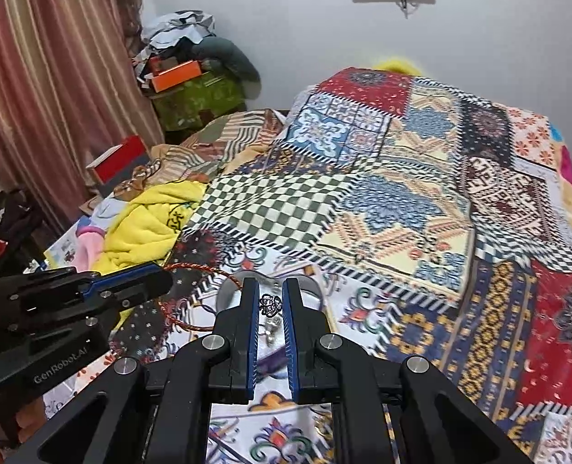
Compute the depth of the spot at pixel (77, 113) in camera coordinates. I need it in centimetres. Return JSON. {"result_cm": 126.5}
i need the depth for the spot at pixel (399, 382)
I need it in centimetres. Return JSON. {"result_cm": 6.7}
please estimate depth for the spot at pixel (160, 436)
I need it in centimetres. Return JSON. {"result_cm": 4.4}
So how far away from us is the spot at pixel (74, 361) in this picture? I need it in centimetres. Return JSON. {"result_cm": 8.8}
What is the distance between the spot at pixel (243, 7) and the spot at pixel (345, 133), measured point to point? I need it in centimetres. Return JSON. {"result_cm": 129.8}
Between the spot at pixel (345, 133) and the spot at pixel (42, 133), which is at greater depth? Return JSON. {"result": "spot at pixel (42, 133)"}
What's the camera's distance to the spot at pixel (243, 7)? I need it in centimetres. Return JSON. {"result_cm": 123.1}
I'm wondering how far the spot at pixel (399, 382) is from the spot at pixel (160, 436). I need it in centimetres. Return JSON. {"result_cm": 6.3}
